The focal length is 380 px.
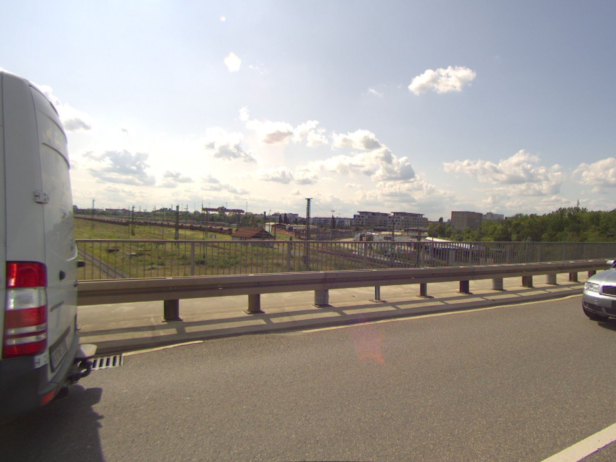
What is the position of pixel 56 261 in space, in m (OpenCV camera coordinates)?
(-1.61, 0.19, 2.54)

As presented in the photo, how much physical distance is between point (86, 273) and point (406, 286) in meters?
7.74

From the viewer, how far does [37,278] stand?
2.46 m

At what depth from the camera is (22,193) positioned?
251 cm

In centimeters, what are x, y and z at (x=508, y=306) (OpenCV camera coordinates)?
(432, 156, 790)

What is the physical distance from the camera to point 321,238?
33.5ft

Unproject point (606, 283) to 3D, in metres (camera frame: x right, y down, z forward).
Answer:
(5.16, 0.87, 6.24)

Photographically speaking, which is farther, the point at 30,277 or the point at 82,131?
the point at 82,131

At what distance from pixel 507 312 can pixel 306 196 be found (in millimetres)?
68561

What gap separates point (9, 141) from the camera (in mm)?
2510

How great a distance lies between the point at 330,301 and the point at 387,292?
5.82 feet

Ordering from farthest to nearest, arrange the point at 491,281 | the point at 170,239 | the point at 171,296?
the point at 491,281 > the point at 170,239 > the point at 171,296

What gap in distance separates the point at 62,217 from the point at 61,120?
2.08ft

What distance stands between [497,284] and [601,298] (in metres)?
3.35

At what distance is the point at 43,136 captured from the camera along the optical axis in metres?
2.58

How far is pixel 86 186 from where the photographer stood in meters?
2.65

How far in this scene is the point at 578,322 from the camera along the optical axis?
6.42 metres

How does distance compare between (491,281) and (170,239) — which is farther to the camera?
(491,281)

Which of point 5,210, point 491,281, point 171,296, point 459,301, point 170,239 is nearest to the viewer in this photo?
point 5,210

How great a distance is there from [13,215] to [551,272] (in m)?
12.4

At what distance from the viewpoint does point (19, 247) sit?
247cm

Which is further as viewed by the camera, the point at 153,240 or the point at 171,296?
the point at 153,240

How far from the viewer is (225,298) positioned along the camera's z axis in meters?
7.43
